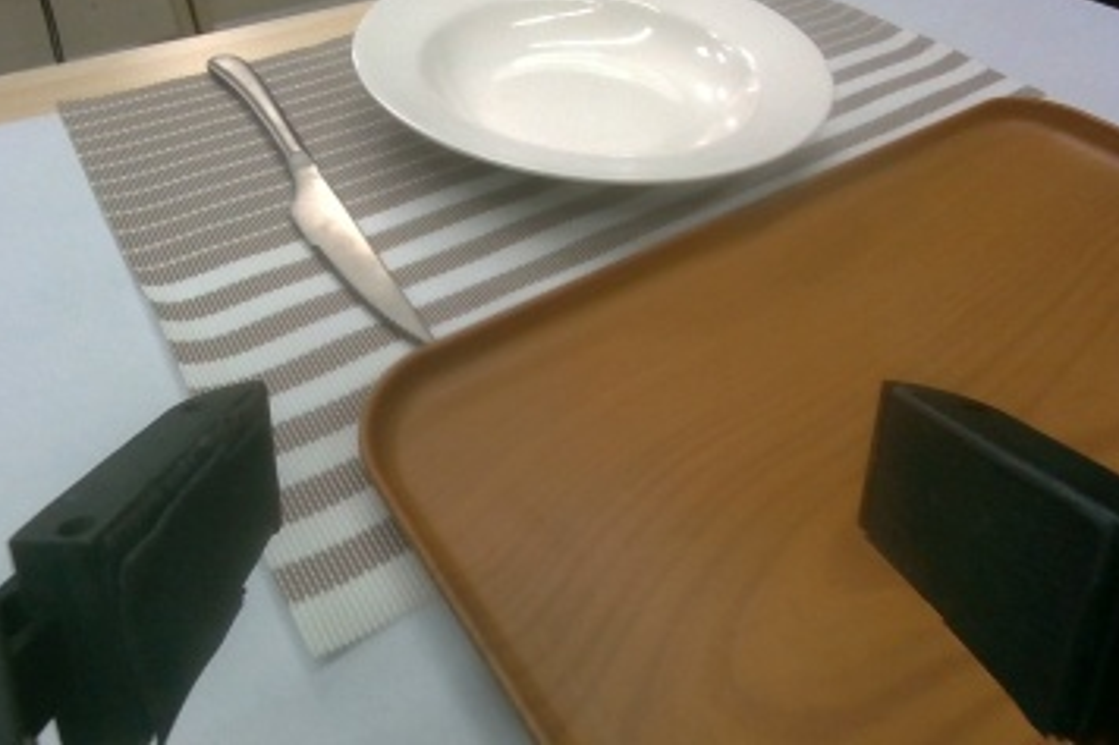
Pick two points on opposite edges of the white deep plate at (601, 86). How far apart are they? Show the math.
Actual size ≈ 19.5 cm
Opposite edges: (366, 86), (831, 86)
Size in the image = 831 − 366 = 465 px
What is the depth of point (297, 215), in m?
0.265
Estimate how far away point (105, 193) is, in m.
0.275
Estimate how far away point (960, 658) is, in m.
0.166
